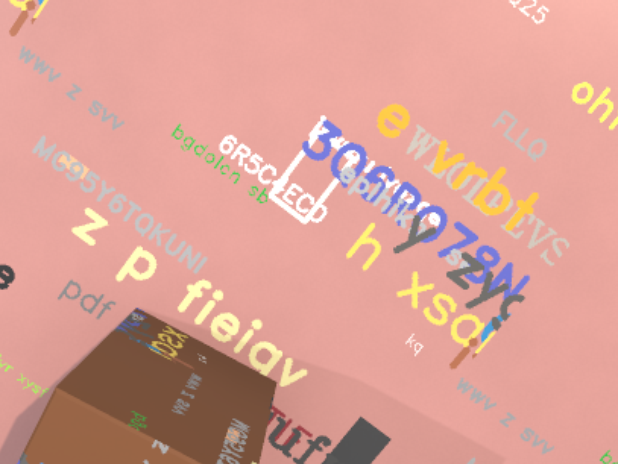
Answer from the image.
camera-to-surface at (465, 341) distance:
27 centimeters.
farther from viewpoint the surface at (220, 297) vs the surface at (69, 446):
The surface at (220, 297).
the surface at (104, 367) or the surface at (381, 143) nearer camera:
The surface at (104, 367).
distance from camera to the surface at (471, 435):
28 centimeters.
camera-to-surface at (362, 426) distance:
28 centimeters.
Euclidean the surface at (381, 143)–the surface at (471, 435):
10 centimeters.
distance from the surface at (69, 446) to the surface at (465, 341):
13 centimeters.
